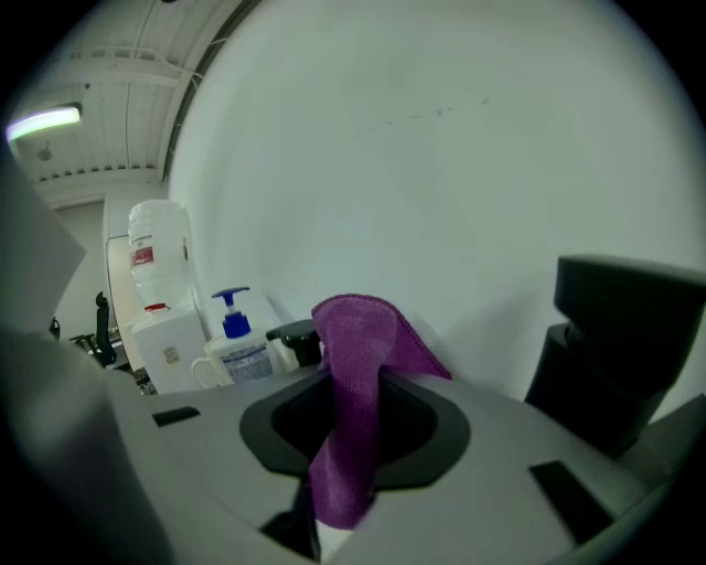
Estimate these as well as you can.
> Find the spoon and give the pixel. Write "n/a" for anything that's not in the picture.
n/a
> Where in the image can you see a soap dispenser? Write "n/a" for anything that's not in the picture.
<236, 347>
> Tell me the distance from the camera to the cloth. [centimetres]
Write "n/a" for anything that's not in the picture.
8.0
